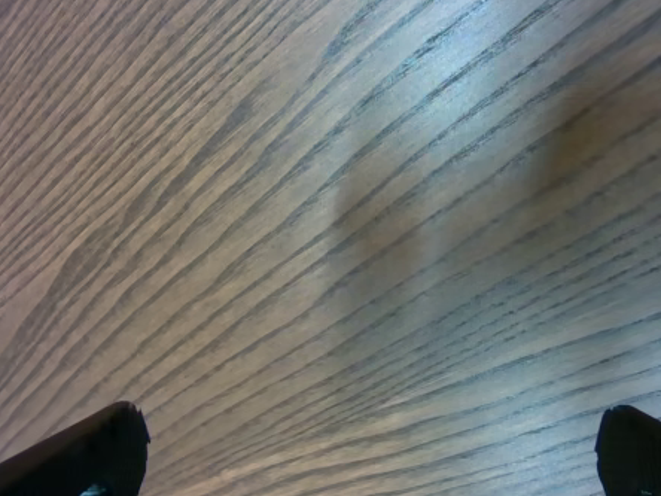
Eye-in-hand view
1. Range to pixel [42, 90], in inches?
Roughly 7.6 inches.
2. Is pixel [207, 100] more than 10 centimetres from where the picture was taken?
yes
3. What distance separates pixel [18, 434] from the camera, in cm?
I'd estimate 27.9 centimetres.
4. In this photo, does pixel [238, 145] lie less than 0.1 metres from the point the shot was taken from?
no
